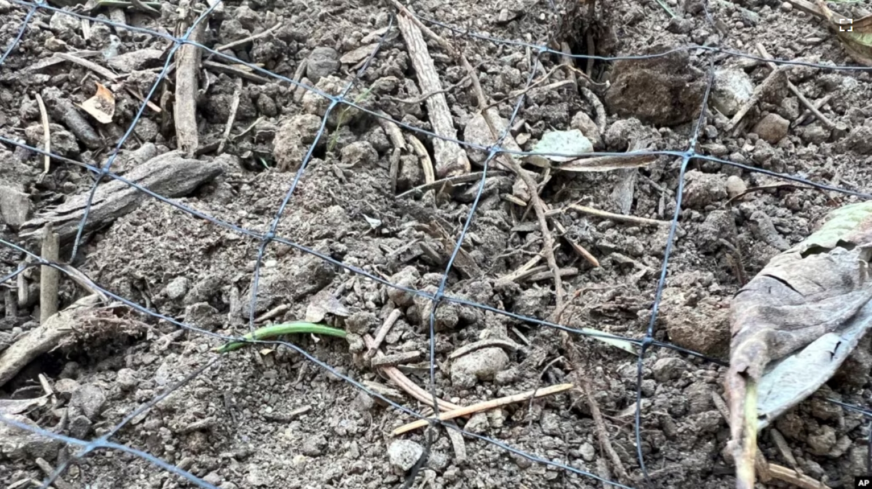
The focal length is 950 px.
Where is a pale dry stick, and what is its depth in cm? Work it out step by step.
Pixel: (533, 196)
Endpoints: (470, 71), (562, 301)
Size in the image = √((562 − 470)² + (301 − 71)²) = 248 px
Actual size ≈ 3.5 cm
Distance from the camera = focal length × actual size / size in the image = 950 × 3.5 / 248 = 13.4 cm
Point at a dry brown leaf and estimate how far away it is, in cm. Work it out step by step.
Pixel: (607, 163)
Endpoints: (552, 167), (656, 159)
Size in the image = √((656 − 552)² + (167 − 159)²) = 104 px
Actual size ≈ 1.5 cm
Distance from the camera = focal length × actual size / size in the image = 950 × 1.5 / 104 = 13.7 cm
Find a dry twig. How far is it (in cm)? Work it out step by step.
Pixel: (486, 406)
Endpoints: (392, 432), (571, 385)
Size in the image = √((571 − 392)² + (432 − 385)²) = 185 px
Actual size ≈ 2.2 cm
Distance from the camera = focal length × actual size / size in the image = 950 × 2.2 / 185 = 11.3 cm
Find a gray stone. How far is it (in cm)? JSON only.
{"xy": [294, 140], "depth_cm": 14.1}
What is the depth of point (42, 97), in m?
0.147
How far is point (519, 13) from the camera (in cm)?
16.4
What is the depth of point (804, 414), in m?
0.108
